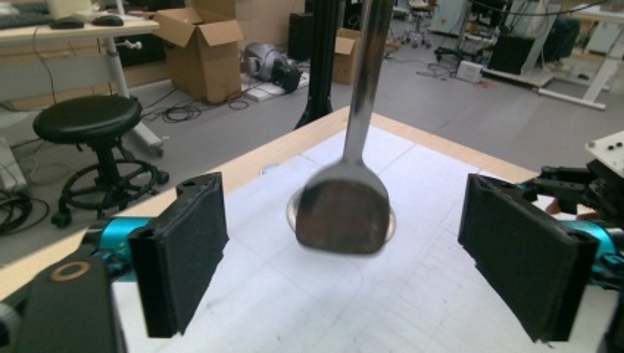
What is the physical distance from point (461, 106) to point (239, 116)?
172.0cm

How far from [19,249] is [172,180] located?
0.583 metres

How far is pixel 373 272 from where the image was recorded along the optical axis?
1.193 ft

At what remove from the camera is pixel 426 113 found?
2.367 metres

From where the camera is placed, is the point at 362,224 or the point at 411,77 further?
the point at 411,77

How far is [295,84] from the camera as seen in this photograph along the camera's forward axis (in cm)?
238.4

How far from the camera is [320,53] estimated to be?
52.99 inches

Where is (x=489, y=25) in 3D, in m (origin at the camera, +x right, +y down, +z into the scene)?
(2.159, -1.842, 3.864)

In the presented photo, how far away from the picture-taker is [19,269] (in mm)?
352

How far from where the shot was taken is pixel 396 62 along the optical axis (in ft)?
11.156

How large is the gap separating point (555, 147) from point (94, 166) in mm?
2581

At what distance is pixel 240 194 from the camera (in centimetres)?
45.9

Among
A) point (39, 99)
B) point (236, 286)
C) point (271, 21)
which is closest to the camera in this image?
point (236, 286)

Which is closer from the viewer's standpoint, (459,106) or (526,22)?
(459,106)

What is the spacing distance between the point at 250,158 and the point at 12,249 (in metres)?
1.121

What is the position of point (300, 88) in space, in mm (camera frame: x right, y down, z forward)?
(-89, -694, 2529)

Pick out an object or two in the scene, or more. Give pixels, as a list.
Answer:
- blurred spoon (343, 216)

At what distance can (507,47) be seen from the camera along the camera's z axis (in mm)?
3038
